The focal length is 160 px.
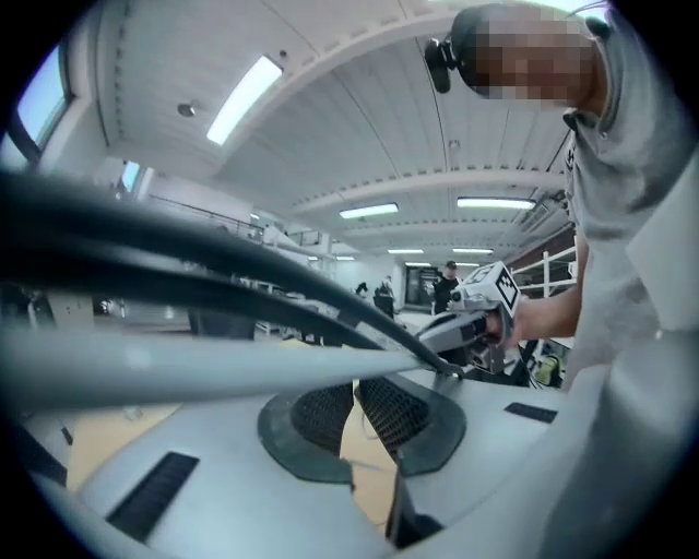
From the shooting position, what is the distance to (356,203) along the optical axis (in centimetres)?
302.6

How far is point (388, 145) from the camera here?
1.676m

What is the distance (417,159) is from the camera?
1.833 meters

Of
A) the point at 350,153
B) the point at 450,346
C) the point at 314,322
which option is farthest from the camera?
the point at 350,153

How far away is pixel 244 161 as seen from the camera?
1955 mm

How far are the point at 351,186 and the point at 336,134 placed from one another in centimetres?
111.3

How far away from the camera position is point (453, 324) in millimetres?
182

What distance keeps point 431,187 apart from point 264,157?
2524 millimetres

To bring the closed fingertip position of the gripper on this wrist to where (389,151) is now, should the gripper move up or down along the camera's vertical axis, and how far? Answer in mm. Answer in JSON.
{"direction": "up", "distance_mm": 1673}

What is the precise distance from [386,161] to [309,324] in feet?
8.367

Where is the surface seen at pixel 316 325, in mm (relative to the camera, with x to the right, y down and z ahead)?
(-14, 20, 66)

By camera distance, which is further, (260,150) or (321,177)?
(321,177)

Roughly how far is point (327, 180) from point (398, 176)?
1179 millimetres

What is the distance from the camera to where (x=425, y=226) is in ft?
13.025

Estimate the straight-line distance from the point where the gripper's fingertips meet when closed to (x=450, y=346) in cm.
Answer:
13.7

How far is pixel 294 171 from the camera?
2.332m

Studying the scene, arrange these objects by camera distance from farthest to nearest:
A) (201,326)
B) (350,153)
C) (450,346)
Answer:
(350,153) → (201,326) → (450,346)

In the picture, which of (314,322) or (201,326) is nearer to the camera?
(314,322)

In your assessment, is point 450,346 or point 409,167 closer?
point 450,346

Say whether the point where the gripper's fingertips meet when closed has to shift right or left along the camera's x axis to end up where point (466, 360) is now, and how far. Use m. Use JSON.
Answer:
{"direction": "right", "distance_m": 0.163}

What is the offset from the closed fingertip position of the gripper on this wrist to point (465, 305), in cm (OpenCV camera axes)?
(17.5, -1.0, 12.2)

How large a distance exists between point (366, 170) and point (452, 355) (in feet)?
8.761

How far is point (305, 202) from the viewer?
337.5 centimetres

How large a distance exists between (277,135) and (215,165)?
1.092 m

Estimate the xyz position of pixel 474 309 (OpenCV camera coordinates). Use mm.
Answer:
(184, 47, 211)

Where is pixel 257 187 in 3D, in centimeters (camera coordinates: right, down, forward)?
(-186.2, -180.5, 275.6)

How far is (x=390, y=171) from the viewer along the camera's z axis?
85.90 inches
